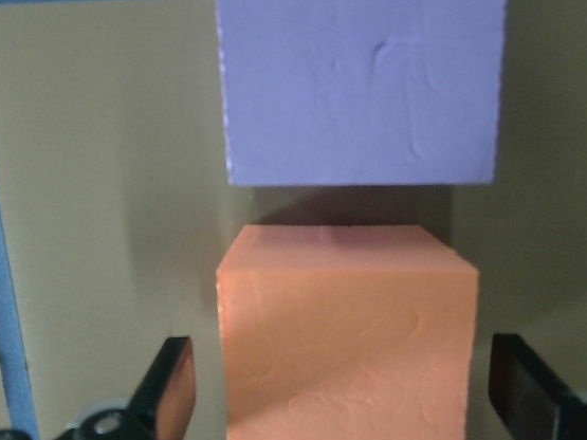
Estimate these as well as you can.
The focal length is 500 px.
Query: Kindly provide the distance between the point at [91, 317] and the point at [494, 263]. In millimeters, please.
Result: Straight line: 148 mm.
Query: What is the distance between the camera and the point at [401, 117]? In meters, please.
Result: I'd estimate 0.109 m.
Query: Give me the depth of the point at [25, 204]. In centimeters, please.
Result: 17.3 cm, roughly.
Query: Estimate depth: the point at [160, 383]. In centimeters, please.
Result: 11.6 cm, roughly.
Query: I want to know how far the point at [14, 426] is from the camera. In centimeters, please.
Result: 19.0 cm from the camera.
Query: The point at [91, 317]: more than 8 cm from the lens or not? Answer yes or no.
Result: yes
